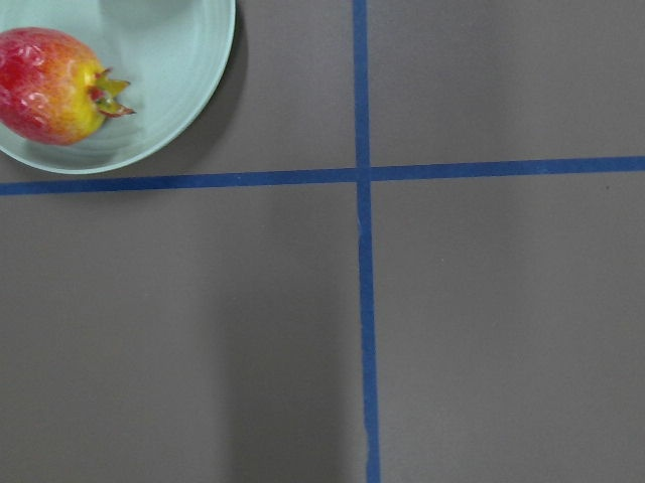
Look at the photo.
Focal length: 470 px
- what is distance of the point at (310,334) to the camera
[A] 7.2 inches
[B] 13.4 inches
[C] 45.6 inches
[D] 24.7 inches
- B
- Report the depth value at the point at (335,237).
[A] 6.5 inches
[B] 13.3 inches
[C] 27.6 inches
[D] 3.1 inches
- B
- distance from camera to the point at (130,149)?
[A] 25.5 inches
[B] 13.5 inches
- B
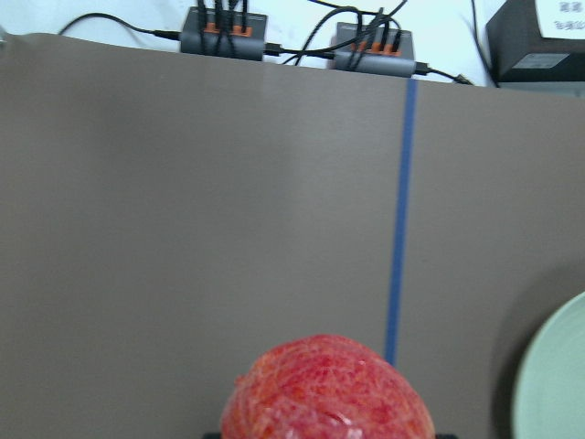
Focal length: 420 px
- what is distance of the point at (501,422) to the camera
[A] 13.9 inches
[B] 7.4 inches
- A
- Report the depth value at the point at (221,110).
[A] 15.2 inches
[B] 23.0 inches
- A
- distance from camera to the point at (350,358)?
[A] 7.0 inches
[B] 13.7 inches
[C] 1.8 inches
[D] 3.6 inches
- A
